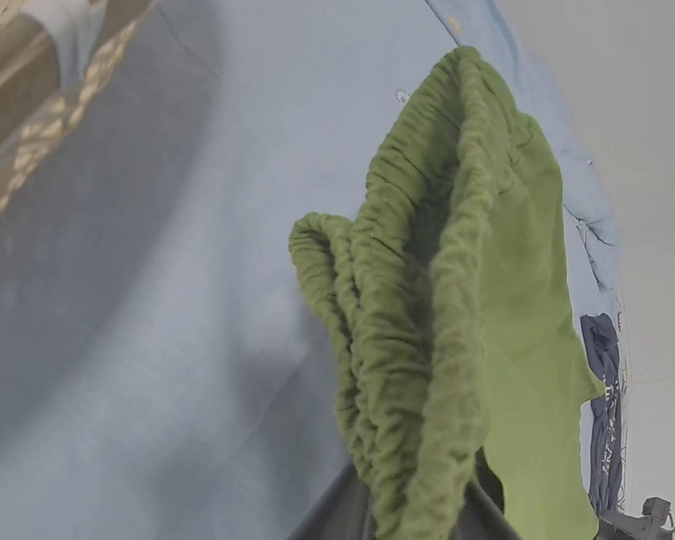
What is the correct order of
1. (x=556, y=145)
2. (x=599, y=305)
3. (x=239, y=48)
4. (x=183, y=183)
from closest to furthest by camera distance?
(x=183, y=183) < (x=239, y=48) < (x=556, y=145) < (x=599, y=305)

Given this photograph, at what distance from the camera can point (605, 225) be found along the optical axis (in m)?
0.65

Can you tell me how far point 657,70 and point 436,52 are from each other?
4.835 feet

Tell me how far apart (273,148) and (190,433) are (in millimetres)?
124

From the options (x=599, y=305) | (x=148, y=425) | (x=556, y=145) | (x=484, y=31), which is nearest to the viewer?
(x=148, y=425)

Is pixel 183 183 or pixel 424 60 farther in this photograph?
pixel 424 60

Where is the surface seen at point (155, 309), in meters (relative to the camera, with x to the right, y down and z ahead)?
(-0.062, 0.012, 0.102)

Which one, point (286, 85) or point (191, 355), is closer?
point (191, 355)

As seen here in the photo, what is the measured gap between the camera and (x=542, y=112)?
458mm

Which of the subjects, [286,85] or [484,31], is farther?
[484,31]

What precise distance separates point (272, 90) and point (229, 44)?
3.4 centimetres

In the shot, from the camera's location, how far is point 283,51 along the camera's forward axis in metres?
0.17

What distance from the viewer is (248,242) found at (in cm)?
12.9

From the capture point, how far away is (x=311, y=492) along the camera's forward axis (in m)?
0.11

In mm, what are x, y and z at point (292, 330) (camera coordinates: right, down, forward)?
(-19, 25, 131)

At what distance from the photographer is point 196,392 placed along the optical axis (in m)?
0.10

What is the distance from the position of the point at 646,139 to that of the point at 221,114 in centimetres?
189.3

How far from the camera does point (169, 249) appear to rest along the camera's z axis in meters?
0.11

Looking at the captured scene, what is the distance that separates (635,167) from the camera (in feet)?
3.83

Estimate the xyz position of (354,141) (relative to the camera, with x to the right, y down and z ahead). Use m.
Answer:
(0.009, -0.077, 0.184)

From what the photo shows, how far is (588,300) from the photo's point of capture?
56.0 cm

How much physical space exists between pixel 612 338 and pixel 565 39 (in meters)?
1.32

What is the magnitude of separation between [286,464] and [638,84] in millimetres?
1800
